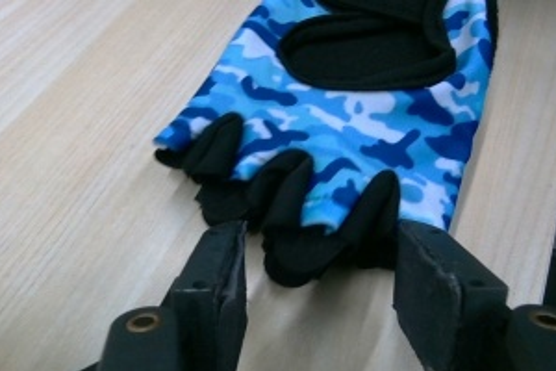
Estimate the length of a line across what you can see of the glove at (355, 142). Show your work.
Physical size ≈ 9.1 cm
Endpoints: (154, 142), (471, 142)
Apparent size = 471 - 154 = 317 px
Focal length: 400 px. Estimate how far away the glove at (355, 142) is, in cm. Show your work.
Depth = focal length * physical size / apparent size = 400 * 9.1 / 317 = 11.5 cm
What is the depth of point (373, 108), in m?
0.118
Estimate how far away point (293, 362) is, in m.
0.113
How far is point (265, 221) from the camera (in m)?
0.100
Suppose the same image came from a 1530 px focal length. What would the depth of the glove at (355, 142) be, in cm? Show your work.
Depth = focal length * physical size / apparent size = 1530 * 9.1 / 317 = 43.9 cm
